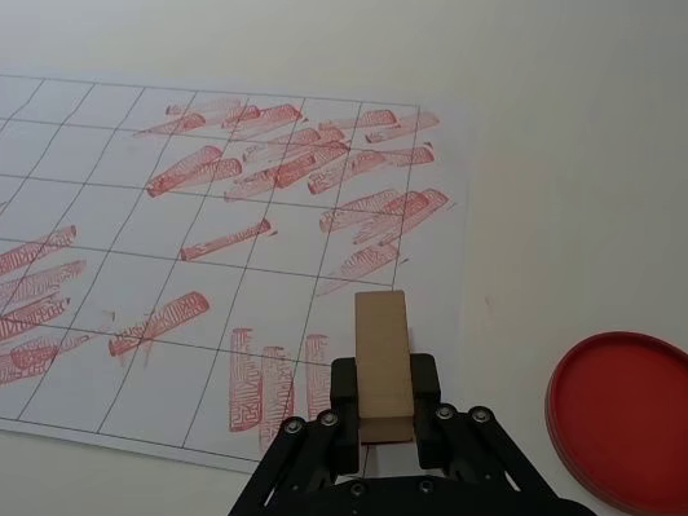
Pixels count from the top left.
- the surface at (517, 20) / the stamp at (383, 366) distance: 26.5 cm
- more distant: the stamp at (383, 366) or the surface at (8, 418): the surface at (8, 418)
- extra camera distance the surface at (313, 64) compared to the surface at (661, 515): 14.8 cm
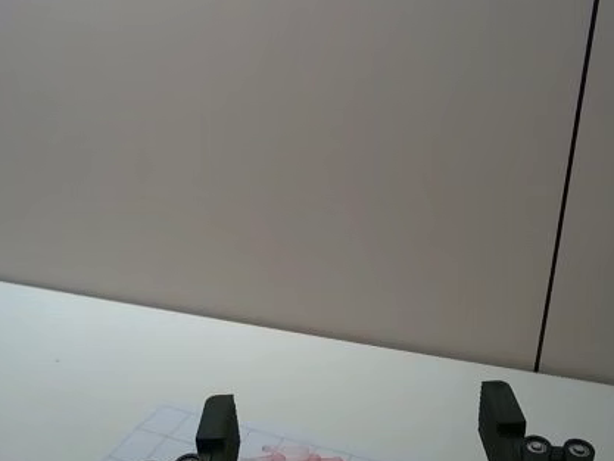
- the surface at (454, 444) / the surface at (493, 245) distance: 21.3 cm
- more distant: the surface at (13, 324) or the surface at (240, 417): the surface at (13, 324)
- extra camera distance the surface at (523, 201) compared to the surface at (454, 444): 7.7 cm
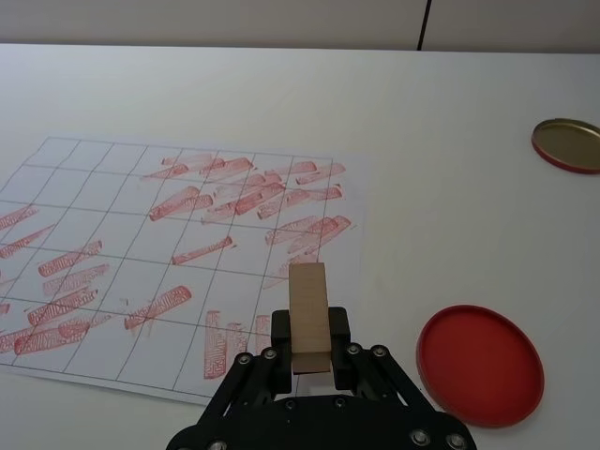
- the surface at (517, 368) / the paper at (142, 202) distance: 27.4 cm
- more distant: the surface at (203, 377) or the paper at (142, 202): the paper at (142, 202)
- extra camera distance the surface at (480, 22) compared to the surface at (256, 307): 16.7 cm
